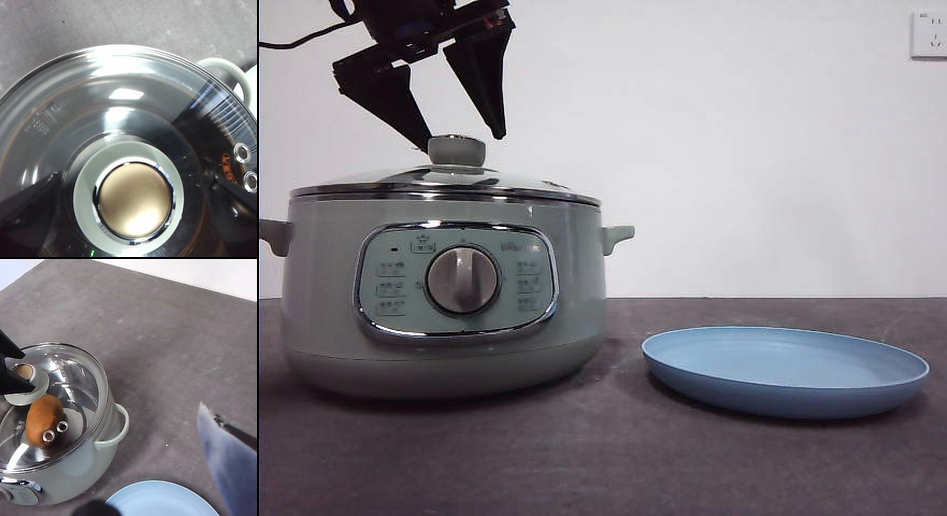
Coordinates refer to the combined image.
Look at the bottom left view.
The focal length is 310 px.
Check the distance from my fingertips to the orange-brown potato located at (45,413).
38.6 centimetres

